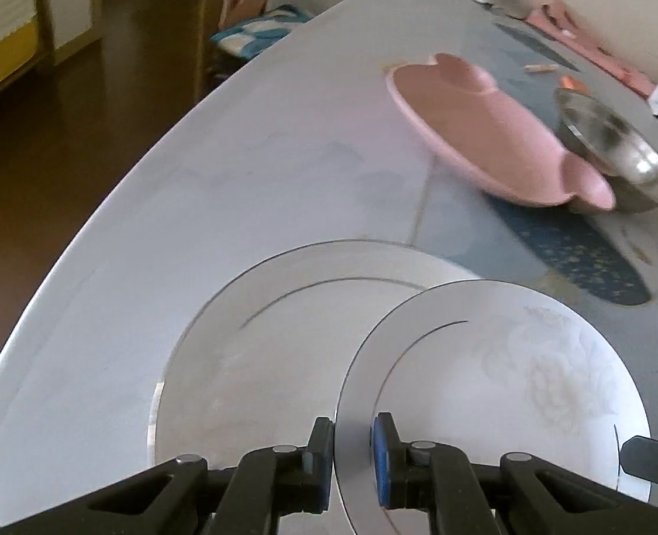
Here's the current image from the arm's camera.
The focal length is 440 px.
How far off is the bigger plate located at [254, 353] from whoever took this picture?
0.193 meters
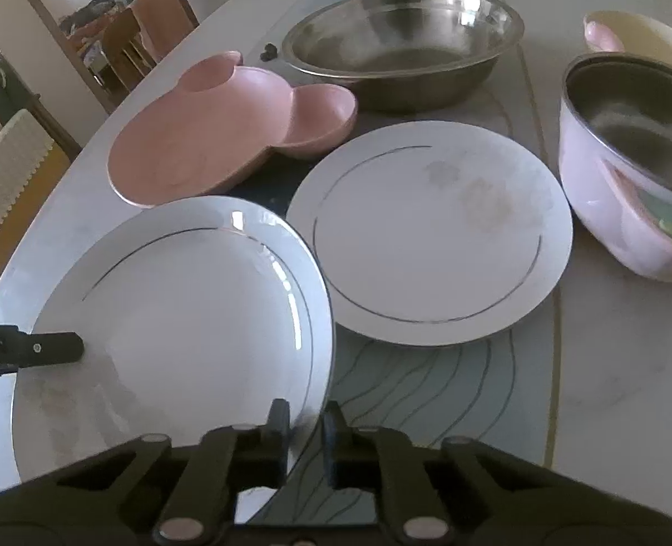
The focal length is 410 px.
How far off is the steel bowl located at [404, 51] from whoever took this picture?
0.339 meters
